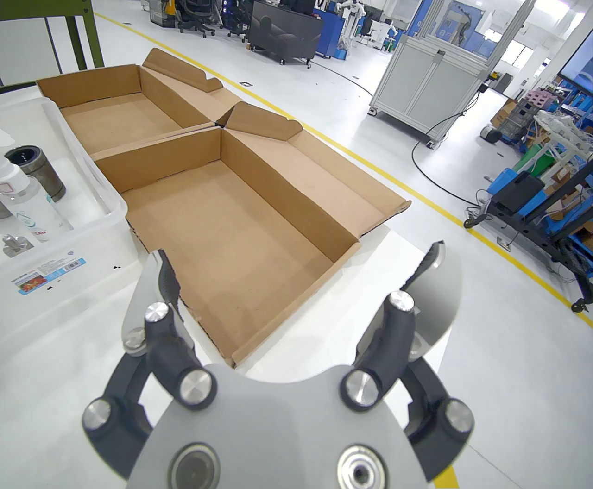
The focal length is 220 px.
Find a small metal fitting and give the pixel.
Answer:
[14, 245]

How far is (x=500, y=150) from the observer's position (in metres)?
3.210

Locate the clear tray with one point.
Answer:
[93,178]

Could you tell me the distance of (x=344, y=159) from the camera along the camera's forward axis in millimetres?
538

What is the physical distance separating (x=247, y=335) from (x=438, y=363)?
263mm

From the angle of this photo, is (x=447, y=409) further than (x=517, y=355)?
No

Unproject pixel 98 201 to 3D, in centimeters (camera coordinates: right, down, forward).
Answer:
(-29.8, -5.2, 33.3)

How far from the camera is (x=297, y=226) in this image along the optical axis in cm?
38.5

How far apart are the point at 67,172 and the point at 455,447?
0.545 metres

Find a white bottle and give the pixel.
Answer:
(21, 198)

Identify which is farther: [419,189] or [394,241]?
[419,189]

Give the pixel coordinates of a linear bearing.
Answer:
(34,167)

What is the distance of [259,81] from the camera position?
100.10 inches

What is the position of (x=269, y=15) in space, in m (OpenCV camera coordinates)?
(-0.282, -3.128, 2.965)

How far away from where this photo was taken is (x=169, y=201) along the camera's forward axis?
1.195 ft

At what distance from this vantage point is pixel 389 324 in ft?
0.249

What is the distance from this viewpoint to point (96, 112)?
461 mm

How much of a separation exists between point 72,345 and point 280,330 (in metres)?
0.232

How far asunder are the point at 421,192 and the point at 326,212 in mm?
1845

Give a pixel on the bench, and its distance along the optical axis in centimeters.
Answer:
[56,353], 21.5 centimeters

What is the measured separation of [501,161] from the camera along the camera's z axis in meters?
2.939
